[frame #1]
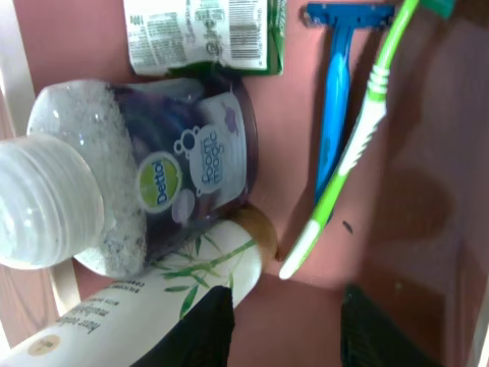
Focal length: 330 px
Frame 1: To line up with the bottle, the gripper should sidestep left.
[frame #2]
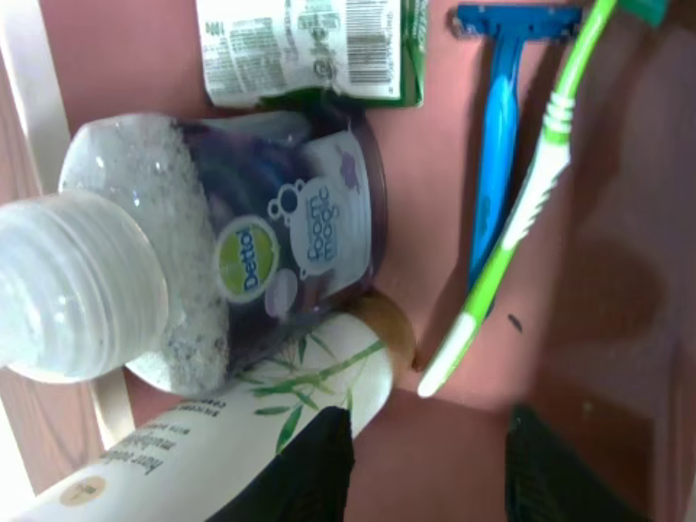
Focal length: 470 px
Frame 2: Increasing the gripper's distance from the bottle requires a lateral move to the right.
